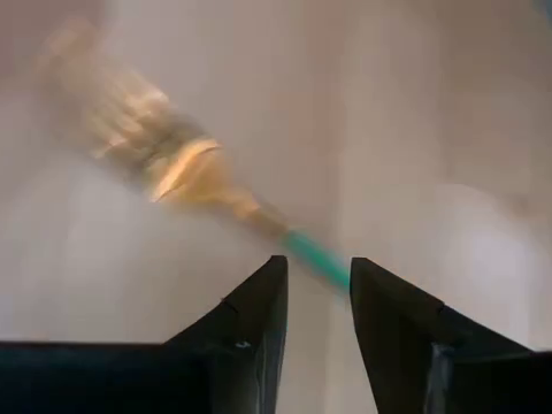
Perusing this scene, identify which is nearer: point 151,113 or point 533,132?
point 151,113

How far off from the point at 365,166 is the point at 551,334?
4.87 inches

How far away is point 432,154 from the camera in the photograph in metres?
0.176

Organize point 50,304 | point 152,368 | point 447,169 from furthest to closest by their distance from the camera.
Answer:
point 447,169
point 50,304
point 152,368

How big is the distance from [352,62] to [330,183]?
59 mm

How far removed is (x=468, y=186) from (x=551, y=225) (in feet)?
0.173

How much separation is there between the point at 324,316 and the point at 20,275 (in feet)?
0.363

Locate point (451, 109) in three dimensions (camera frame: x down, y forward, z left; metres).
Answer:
(-0.048, 0.183, -0.086)

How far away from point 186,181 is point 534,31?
0.209 metres

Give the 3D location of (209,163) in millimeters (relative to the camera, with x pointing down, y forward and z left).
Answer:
(-17, 146, 26)

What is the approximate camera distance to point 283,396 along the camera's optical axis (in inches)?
5.51

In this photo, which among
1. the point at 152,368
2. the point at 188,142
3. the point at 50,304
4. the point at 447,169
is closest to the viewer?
the point at 152,368

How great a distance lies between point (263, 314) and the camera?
0.227ft

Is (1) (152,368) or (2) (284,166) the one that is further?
(2) (284,166)

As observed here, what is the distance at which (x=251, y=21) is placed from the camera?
161 millimetres

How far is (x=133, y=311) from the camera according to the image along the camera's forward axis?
0.130m

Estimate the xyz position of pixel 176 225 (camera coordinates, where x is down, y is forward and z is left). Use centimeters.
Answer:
(0.7, 13.9, 3.7)

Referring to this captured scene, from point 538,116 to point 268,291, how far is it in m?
0.196

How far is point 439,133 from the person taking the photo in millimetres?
179

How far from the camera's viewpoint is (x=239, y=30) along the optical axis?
15.8cm

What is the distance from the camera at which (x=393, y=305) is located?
73 mm

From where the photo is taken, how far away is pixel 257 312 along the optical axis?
70 millimetres

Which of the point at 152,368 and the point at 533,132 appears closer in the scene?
the point at 152,368
